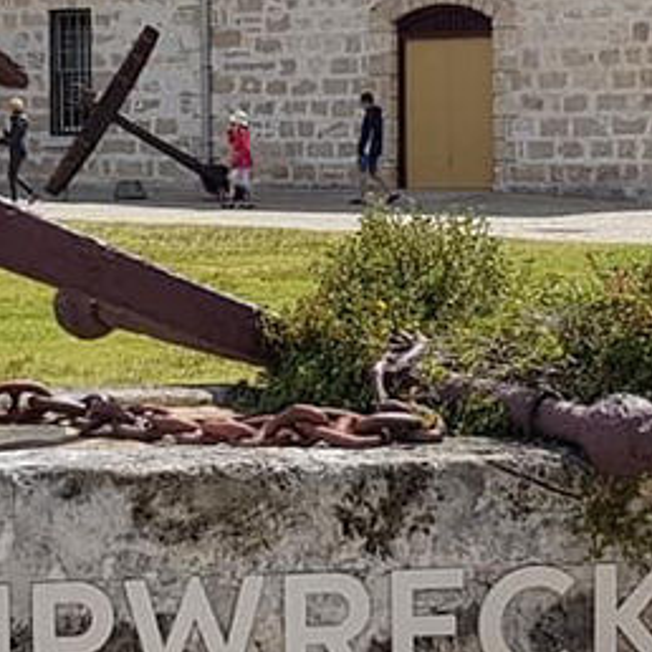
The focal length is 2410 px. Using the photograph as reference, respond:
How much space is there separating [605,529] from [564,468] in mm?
159

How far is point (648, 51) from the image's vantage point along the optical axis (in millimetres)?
28984

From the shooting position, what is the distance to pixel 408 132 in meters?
31.2

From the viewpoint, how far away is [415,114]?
31.1 m

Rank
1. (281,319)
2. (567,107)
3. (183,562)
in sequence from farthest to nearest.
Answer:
(567,107) > (281,319) > (183,562)

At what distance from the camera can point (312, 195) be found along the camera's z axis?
3082 centimetres

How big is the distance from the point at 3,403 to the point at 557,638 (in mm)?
1699

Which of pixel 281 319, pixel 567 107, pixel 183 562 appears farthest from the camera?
pixel 567 107

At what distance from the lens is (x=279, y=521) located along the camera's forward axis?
5.10 m

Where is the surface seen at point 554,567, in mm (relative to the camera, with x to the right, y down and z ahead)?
(488, 514, 5193)

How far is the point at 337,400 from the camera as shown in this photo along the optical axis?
237 inches

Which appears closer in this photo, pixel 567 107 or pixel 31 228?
pixel 31 228

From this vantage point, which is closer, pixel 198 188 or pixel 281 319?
pixel 281 319

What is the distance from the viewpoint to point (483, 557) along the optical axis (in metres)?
5.17

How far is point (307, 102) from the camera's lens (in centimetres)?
3172

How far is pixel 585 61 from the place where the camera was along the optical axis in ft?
96.7

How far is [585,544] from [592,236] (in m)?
16.8

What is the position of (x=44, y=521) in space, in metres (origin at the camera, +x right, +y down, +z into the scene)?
(-0.58, 0.40, 5.02)

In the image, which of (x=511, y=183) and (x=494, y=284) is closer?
(x=494, y=284)

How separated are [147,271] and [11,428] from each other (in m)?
0.58

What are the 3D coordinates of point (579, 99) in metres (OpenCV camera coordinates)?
(3.13, -2.78, 29.53)

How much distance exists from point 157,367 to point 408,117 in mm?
20985

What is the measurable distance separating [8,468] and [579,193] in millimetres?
24887
